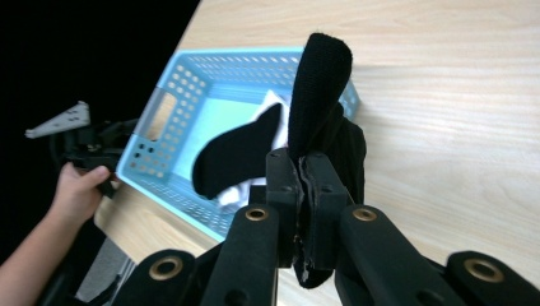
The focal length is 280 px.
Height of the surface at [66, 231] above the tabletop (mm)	68
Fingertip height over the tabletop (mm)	193
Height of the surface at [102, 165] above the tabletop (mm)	80
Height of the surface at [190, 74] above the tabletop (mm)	49
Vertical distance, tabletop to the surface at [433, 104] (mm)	0
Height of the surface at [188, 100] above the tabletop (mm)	33
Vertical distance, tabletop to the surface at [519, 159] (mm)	0
